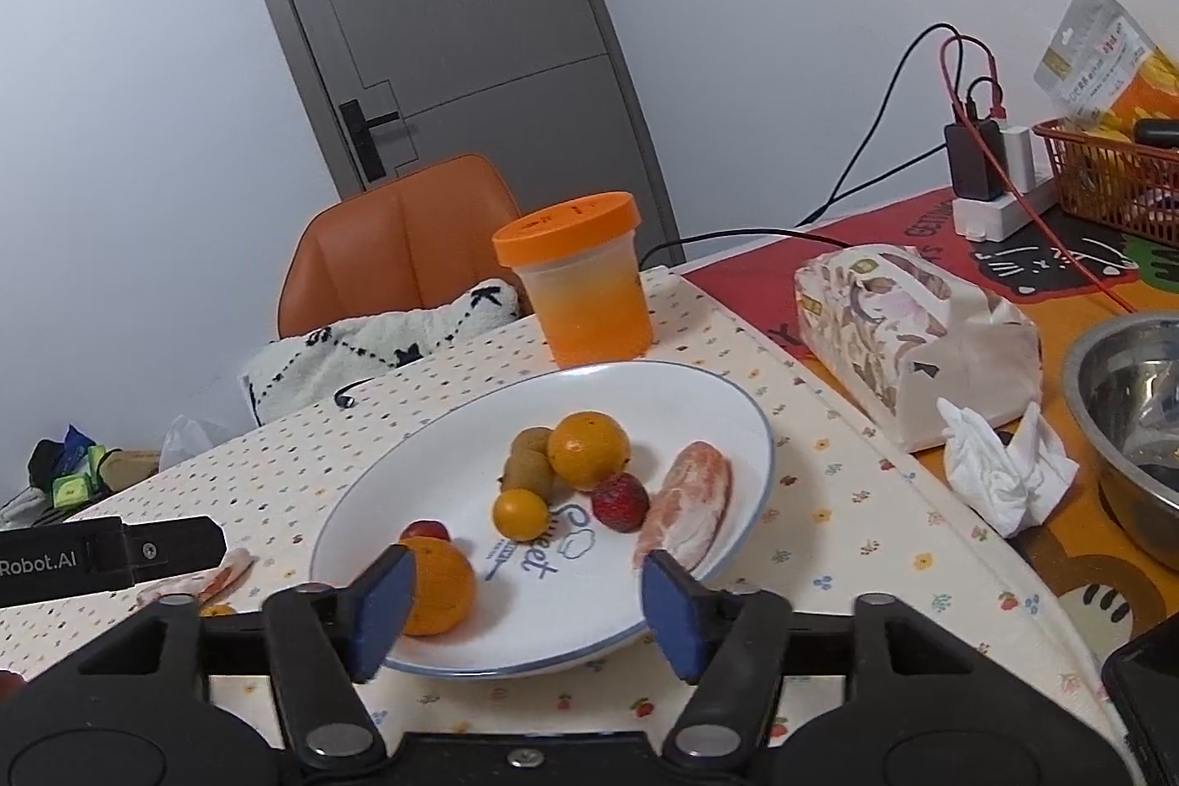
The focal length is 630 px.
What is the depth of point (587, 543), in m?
0.268
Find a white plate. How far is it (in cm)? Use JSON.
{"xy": [556, 603], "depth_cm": 24.3}
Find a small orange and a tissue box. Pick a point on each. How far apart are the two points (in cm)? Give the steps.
Small orange: at (444, 576), depth ≈ 23.7 cm
Tissue box: at (901, 330), depth ≈ 23.3 cm
Difference in the image plane ≈ 21.6 cm
Depth difference = 23.7 - 23.3 = 0.4 cm
Total distance = sqrt(difference in the image plane^2 + depth difference^2) = sqrt(21.6^2 + 0.4^2) = 21.6 cm
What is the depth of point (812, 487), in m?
0.246
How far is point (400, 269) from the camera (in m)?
1.000
